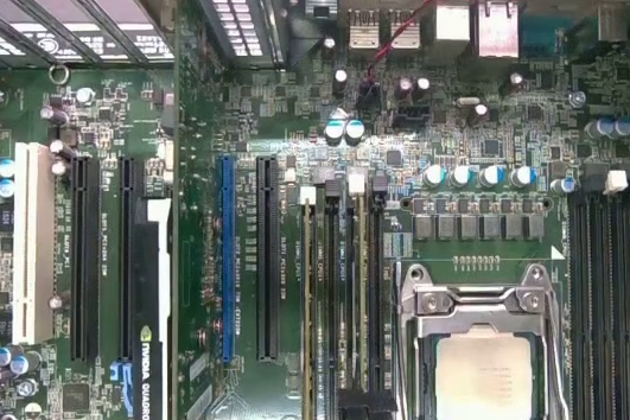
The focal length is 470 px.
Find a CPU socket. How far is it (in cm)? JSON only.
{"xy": [481, 366], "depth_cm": 20.8}
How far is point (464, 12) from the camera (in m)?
0.192
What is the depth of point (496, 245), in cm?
21.7
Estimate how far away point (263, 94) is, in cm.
21.7
